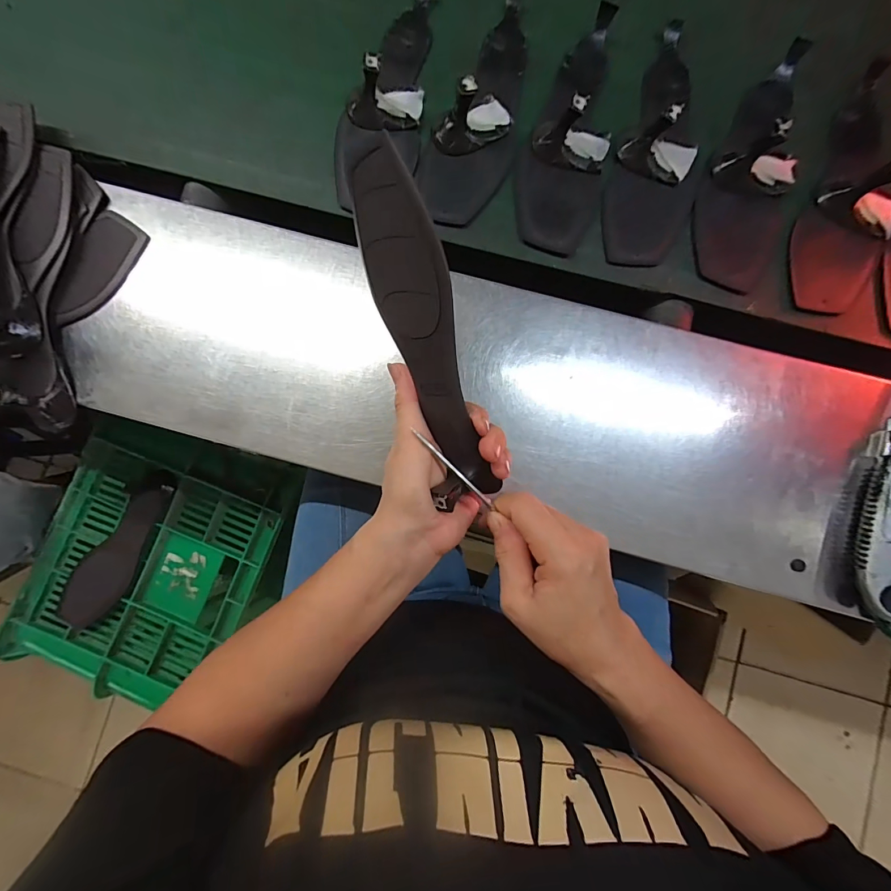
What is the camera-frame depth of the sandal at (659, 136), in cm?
35.6
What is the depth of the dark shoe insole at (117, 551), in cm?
55.2
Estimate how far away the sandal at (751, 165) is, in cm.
35.4
